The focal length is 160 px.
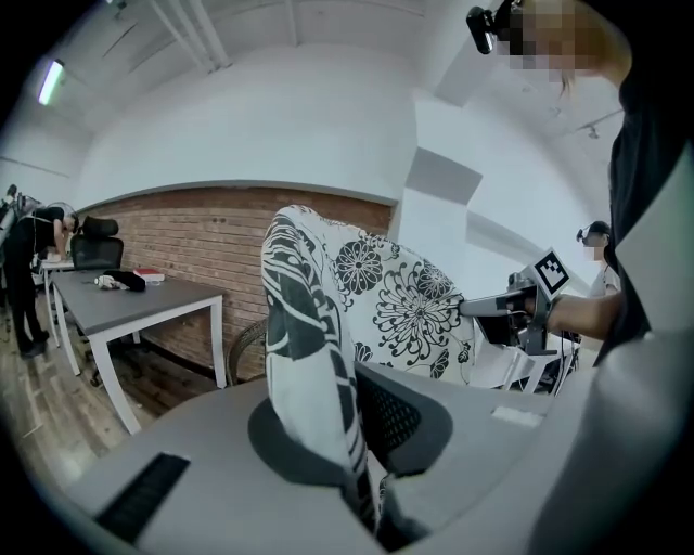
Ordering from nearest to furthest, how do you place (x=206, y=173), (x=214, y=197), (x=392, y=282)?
(x=392, y=282), (x=206, y=173), (x=214, y=197)

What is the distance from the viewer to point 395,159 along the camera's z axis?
2.644 ft

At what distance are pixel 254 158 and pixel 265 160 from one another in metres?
0.077

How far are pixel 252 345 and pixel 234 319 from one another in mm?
211

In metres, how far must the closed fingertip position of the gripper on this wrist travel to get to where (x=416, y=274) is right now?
0.185

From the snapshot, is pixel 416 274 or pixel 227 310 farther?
pixel 227 310

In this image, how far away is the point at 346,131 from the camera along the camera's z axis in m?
0.778

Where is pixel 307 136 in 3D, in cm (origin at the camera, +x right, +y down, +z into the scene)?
(-22.1, -83.8, 76.9)

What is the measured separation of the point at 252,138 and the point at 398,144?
0.897 m

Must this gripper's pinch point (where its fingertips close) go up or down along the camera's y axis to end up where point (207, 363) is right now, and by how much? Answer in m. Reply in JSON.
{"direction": "down", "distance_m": 0.614}

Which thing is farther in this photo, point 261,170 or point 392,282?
point 261,170

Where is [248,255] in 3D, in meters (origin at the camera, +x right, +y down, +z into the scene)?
(-0.607, -0.149, 0.944)

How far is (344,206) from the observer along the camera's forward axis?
3.136ft

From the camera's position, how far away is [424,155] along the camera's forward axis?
628mm

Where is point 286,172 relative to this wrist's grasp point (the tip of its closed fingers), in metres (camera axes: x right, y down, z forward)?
(-0.329, -0.639, 0.675)

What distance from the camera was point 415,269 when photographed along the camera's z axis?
24.9 centimetres

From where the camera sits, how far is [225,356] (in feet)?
3.161

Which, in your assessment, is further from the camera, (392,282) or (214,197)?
(214,197)

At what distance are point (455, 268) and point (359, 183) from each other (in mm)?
707

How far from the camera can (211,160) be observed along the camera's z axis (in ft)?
2.418

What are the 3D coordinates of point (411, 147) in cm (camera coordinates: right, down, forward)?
(33.4, -66.1, 66.4)

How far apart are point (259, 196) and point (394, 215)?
84.9cm

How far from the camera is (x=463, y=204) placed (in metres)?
0.790

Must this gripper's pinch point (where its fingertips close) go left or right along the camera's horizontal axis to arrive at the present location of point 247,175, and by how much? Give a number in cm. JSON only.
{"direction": "left", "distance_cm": 56.8}

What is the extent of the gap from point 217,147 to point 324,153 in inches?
28.85

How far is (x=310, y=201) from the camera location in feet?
3.091

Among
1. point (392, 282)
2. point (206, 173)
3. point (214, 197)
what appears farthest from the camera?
point (214, 197)
